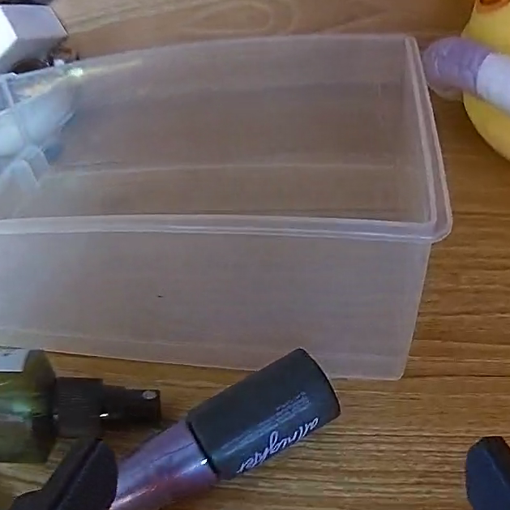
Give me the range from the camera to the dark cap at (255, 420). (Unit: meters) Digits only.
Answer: 0.148
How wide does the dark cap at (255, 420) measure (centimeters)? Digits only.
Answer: 2.5
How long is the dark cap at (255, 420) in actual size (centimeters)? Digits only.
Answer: 4.3
